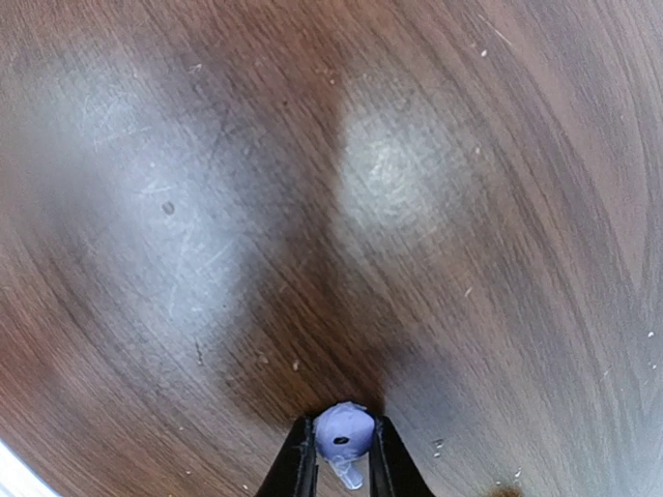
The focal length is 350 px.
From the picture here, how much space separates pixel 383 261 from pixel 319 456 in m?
0.066

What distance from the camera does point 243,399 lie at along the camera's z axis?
89mm

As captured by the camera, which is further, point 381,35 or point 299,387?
point 299,387

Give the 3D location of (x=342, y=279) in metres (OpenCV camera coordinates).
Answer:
(0.001, 0.007, 0.079)

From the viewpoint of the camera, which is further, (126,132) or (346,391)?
(346,391)

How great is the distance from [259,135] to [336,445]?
81mm

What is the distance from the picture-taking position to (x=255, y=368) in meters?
0.086

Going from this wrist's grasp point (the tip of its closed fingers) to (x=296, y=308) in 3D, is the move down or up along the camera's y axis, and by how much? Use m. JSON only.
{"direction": "up", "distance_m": 0.040}

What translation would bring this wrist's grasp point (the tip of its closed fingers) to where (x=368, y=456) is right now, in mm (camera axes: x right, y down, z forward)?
(8, 10, 3)

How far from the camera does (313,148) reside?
0.071m

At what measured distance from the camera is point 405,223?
7.6 cm

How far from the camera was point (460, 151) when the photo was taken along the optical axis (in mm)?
72

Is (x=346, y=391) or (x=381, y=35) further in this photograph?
(x=346, y=391)

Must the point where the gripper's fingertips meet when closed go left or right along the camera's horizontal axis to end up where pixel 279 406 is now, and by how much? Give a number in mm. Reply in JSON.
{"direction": "left", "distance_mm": 18}

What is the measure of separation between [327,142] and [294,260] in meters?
0.027

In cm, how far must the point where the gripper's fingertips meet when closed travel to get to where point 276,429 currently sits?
1.9

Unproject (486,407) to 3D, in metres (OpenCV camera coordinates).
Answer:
(0.047, 0.050, 0.095)

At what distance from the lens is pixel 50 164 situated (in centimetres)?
6.7

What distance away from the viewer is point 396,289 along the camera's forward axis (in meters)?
0.081

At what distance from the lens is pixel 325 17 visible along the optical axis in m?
0.062

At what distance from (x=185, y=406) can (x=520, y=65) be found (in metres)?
0.126

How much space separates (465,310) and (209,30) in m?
0.089

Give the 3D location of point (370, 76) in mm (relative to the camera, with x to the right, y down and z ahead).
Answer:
(7, -35, 67)

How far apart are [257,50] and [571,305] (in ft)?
0.345

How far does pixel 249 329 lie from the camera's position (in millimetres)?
82
